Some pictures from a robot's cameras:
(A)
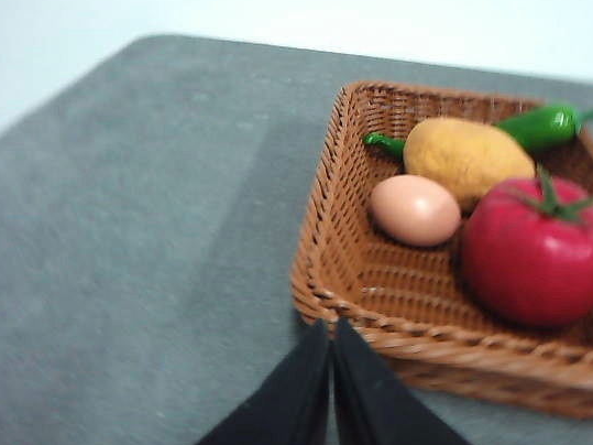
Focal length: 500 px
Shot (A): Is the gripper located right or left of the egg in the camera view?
Left
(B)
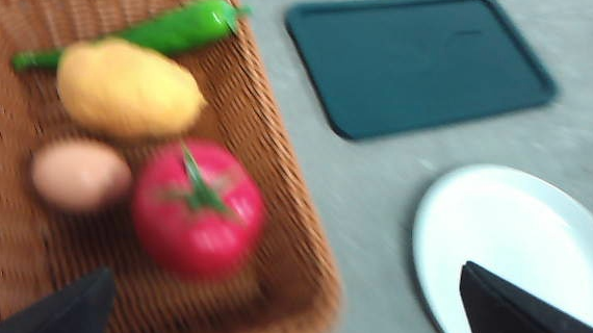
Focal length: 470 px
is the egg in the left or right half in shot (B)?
Left
